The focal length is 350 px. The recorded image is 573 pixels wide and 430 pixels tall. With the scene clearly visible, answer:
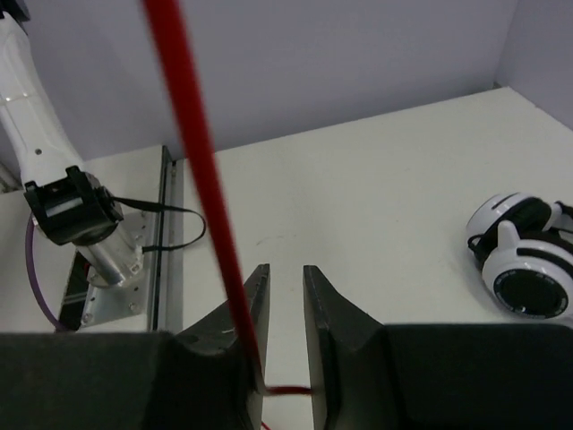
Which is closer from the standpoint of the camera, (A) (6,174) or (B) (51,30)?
(B) (51,30)

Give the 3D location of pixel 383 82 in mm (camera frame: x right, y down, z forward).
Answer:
(191, -278, 722)

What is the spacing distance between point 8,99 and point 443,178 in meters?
0.589

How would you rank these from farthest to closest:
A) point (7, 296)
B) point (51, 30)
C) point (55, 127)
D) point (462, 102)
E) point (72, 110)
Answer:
point (462, 102) → point (72, 110) → point (51, 30) → point (7, 296) → point (55, 127)

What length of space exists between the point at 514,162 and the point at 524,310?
11.92 inches

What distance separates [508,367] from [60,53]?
0.729 meters

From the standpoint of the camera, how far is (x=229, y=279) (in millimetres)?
73

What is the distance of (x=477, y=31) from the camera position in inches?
27.07

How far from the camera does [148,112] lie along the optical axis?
2.202ft

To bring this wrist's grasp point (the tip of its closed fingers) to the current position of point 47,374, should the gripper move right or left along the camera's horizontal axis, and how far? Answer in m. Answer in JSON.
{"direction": "left", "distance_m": 0.020}

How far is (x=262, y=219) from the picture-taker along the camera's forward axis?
555 millimetres

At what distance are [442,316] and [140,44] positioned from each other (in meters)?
0.619

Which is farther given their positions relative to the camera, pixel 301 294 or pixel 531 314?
pixel 301 294

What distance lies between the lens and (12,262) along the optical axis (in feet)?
1.810

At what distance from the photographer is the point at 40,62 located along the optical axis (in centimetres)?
57.7

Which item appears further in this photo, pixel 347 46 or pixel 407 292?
pixel 347 46

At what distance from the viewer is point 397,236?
1.640ft

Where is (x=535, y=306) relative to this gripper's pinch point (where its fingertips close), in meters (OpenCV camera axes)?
(0.256, 0.069, 0.212)

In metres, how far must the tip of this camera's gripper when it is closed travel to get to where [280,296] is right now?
0.318

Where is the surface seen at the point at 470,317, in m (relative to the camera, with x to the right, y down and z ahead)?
(0.209, 0.116, 0.406)

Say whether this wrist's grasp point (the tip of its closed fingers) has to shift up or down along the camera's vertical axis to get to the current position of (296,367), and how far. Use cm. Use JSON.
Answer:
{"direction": "down", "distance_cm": 14.4}

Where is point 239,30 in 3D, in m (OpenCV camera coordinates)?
(-0.089, -0.321, 0.601)

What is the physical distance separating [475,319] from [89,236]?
1.545 feet

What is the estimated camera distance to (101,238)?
440 millimetres

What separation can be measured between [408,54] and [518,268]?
505 mm

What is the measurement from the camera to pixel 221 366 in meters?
0.062

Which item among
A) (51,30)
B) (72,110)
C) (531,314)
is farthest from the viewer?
(72,110)
